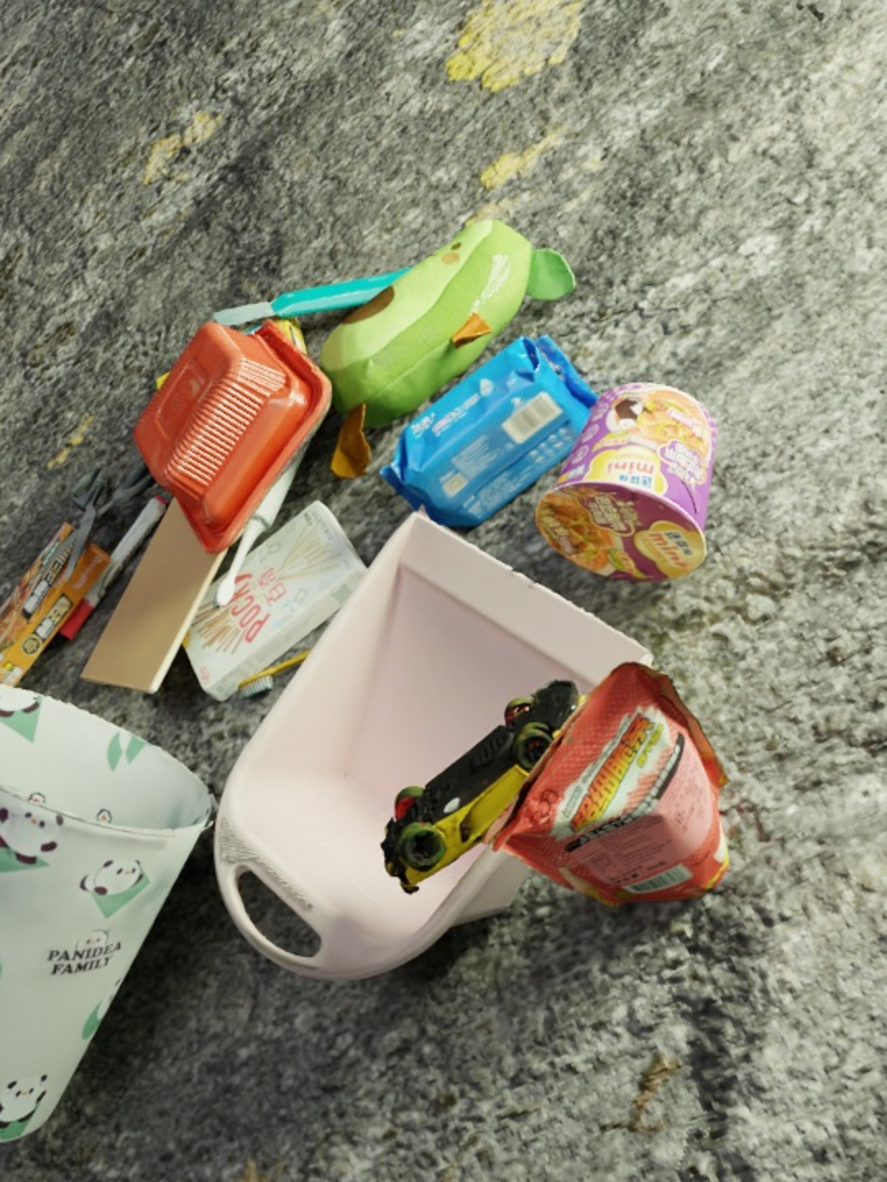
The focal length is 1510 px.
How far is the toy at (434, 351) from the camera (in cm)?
116.5
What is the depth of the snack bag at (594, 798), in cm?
84.3
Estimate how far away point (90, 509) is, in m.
1.298
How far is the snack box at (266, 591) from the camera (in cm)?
117.9
